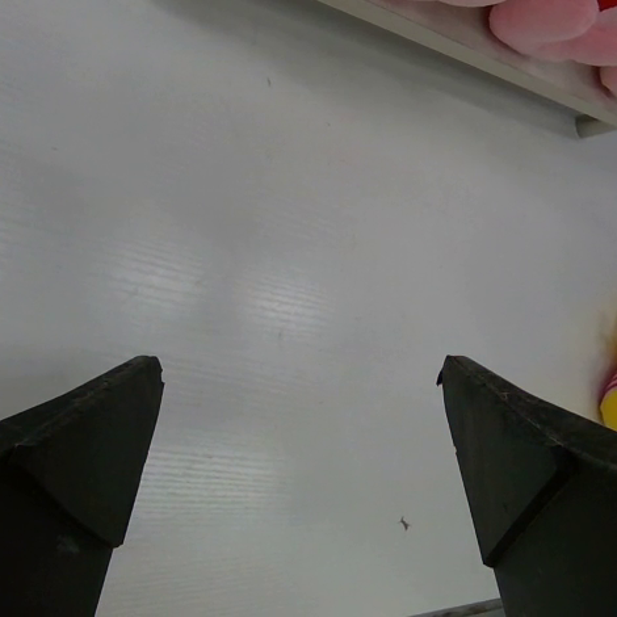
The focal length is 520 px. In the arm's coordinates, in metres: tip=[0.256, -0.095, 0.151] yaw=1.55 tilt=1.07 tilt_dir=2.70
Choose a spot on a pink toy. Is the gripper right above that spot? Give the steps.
Pink toy: at (584, 25)
Going straight down, the gripper lands at: (143, 349)
Gap right in the picture ≈ 0.199 m
Gap up in the picture ≈ 0.179 m
Picture right, in the arm's axes = (cos(yaw), sin(yaw)) = (cos(1.55), sin(1.55)) = (0.021, 1.000)
Picture up, in the arm's axes = (-sin(yaw), cos(yaw)) = (-1.000, 0.021)
Move = gap right * picture right + gap up * picture up = 0.199 * (0.021, 1.000) + 0.179 * (-1.000, 0.021) = (-0.175, 0.203) m
Goal = tip + move = (0.256, -0.095) + (-0.175, 0.203) = (0.081, 0.108) m
Length of the move = sqrt((-0.175)^2 + 0.203^2) = 0.268 m
Lined up (within 0.02 m)? 0.268 >= 0.02, so no
